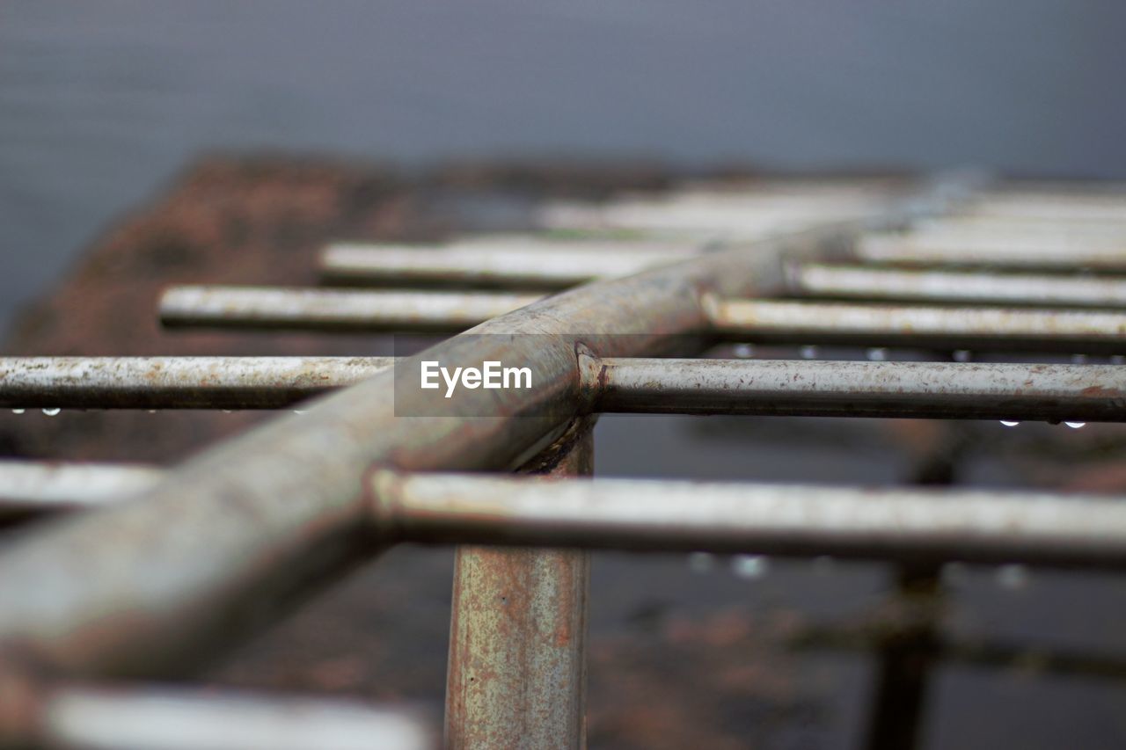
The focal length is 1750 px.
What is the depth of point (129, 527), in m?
0.425
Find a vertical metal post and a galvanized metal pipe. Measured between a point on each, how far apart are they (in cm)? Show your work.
Vertical metal post: pixel (522, 634), depth ≈ 66.7 cm
Galvanized metal pipe: pixel (332, 309), depth ≈ 85.4 cm
Difference across the image ≈ 16.3 cm
Depth difference = 85.4 - 66.7 = 18.7 cm
Distance = √(difference across the image² + depth difference²) = √(16.3² + 18.7²) = 24.8 cm
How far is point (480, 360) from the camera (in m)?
0.584
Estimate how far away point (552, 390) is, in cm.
61.0
